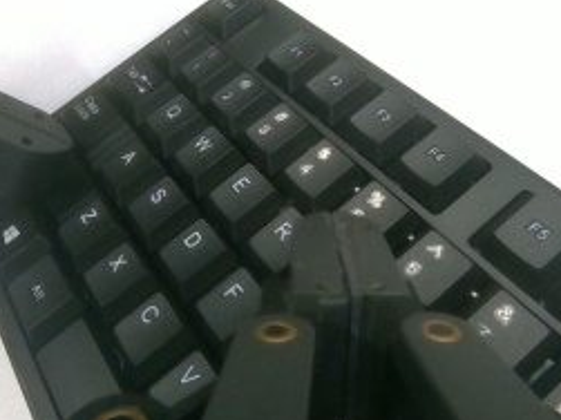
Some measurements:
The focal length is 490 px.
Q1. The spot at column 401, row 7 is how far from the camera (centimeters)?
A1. Around 17.9 cm.

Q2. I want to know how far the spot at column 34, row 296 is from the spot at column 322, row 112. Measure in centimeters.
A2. Around 9.1 cm.

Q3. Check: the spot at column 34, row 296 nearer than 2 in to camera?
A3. No.

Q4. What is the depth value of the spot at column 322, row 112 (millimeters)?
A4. Around 134 mm.

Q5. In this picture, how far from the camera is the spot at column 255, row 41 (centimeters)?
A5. Around 15.9 cm.

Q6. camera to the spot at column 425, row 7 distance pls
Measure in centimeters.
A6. Around 17.6 cm.

